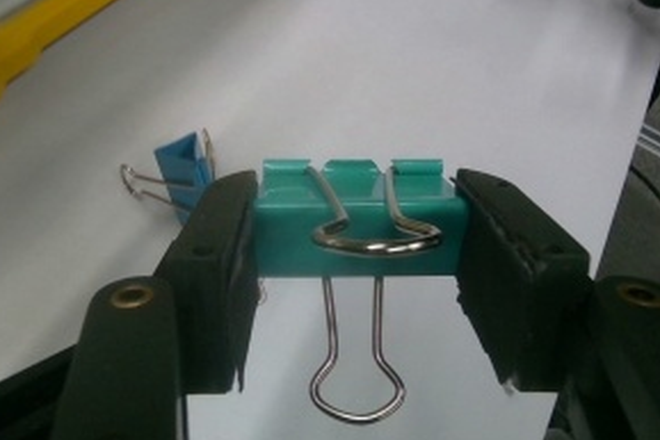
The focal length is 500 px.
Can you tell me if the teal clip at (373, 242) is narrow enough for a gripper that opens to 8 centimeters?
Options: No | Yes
Yes

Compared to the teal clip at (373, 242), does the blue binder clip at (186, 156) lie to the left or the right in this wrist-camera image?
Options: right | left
left

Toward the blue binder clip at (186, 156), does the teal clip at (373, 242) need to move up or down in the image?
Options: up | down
up

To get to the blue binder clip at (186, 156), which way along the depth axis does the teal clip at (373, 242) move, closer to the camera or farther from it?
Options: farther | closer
farther

